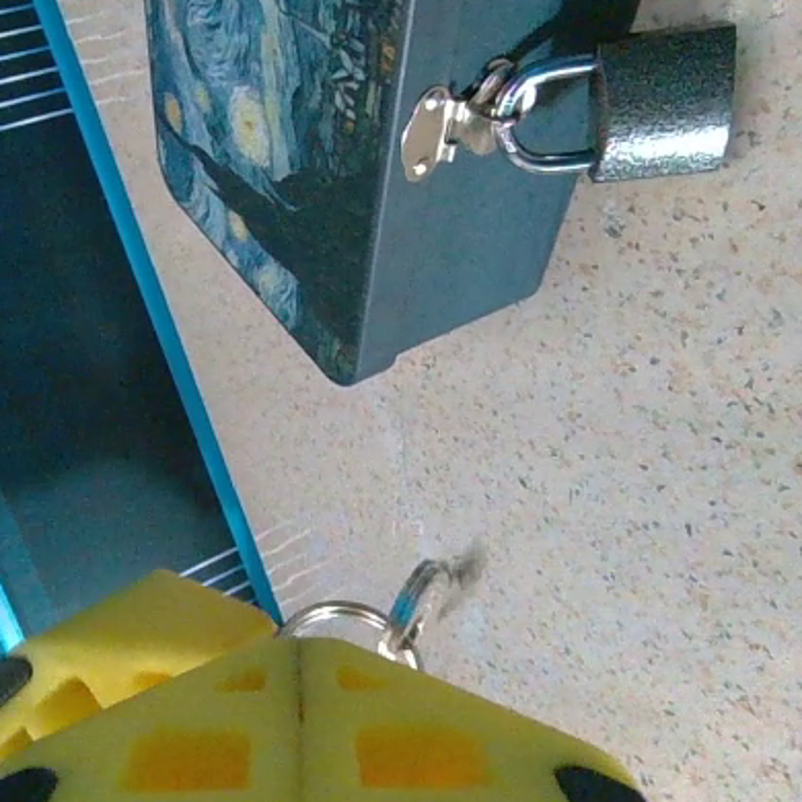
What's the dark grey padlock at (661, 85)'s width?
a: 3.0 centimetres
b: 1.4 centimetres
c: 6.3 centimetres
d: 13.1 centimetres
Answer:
a: 3.0 centimetres
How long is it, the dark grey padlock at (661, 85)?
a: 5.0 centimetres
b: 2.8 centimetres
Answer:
a: 5.0 centimetres
